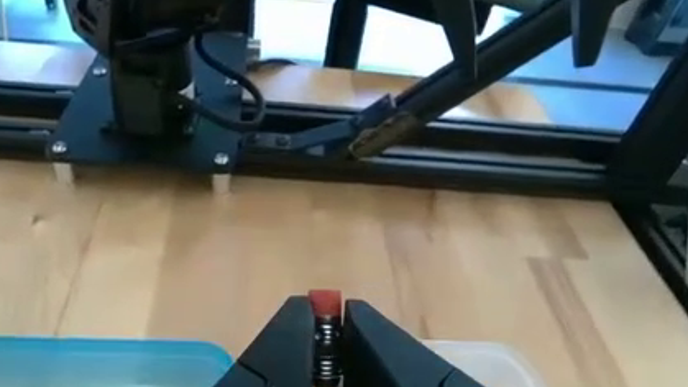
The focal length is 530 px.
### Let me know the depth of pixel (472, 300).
32.9 cm

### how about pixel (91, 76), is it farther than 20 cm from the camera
Yes

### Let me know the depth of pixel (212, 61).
40.7 cm

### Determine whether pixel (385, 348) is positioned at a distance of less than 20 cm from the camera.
Yes

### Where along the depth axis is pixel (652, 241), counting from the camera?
40.3 cm

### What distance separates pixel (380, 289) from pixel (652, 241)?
21.5 cm

